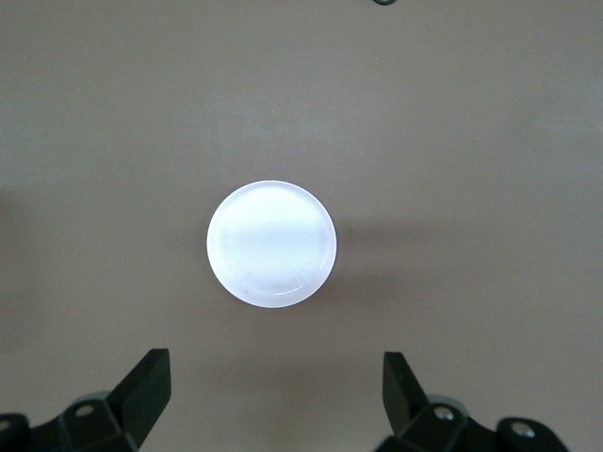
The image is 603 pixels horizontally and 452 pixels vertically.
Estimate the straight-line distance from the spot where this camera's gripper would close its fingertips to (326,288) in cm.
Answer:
38.9

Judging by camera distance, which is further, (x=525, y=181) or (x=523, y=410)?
(x=523, y=410)

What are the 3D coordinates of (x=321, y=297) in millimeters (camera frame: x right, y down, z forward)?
(27, 105, 551)

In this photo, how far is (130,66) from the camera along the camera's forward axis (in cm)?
51.0

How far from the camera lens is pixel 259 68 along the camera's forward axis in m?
0.51

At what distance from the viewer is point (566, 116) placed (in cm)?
51.6

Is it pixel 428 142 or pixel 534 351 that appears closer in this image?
pixel 428 142

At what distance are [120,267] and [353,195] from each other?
36.6 cm

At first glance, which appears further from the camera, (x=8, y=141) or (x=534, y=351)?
(x=534, y=351)

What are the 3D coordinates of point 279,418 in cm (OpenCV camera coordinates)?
(-3.9, 30.2, 57.3)

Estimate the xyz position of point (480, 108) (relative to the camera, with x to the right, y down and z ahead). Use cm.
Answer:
(25.2, -16.9, 51.5)

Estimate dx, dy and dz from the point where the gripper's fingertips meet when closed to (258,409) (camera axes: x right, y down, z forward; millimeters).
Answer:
(-61, 227, 407)

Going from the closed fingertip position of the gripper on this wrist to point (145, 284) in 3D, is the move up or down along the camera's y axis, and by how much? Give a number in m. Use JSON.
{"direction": "down", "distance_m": 0.027}

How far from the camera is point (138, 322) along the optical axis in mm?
556

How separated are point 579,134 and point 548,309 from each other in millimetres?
262

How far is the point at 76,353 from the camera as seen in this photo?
0.56 m

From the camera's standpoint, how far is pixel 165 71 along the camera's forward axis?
0.51 metres

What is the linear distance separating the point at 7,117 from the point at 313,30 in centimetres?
45.4

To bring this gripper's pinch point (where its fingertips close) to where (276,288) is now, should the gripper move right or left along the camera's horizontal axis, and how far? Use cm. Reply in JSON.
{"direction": "left", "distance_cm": 3.0}

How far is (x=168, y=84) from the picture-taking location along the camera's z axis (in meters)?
0.51

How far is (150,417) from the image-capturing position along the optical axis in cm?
13.2

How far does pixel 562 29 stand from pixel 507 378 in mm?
515

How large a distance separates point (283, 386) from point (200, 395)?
0.432 feet

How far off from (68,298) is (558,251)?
74.4 cm

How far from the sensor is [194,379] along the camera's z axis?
1.859 ft
